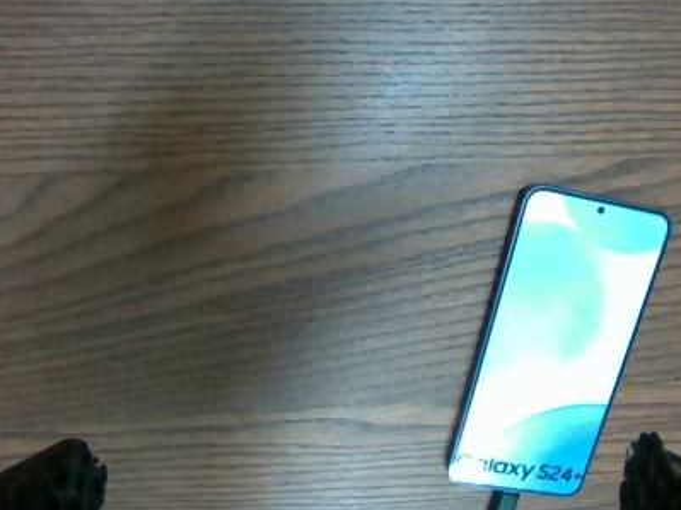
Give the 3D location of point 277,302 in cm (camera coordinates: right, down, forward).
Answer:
(-3.0, 2.3, 26.5)

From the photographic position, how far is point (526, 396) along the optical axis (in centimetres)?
27.4

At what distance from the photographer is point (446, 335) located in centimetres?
27.3

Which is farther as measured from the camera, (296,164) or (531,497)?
(531,497)

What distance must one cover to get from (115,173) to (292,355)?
116 mm

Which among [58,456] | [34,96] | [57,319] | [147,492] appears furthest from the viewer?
[147,492]

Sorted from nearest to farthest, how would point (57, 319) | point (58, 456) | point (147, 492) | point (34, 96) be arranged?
point (58, 456) → point (34, 96) → point (57, 319) → point (147, 492)

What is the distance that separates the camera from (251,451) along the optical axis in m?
0.283

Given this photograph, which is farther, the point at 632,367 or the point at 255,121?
the point at 632,367

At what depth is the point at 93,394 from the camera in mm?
272

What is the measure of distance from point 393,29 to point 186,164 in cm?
10.7

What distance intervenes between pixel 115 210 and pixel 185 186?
1.30 inches

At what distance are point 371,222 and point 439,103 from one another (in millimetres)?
61

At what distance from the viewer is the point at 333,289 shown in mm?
265

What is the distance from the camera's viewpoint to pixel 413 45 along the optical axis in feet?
0.793

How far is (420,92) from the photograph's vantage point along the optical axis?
24.6 cm

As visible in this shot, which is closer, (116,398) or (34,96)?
(34,96)

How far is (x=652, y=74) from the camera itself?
249 millimetres

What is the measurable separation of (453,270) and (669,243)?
4.36 inches

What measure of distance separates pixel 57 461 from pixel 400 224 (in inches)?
7.61

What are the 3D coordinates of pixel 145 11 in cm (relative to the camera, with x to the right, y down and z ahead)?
(-8.0, -10.0, 23.5)

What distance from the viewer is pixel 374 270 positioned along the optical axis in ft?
0.866

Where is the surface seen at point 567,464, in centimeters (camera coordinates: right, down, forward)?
(12.1, 11.1, 28.3)
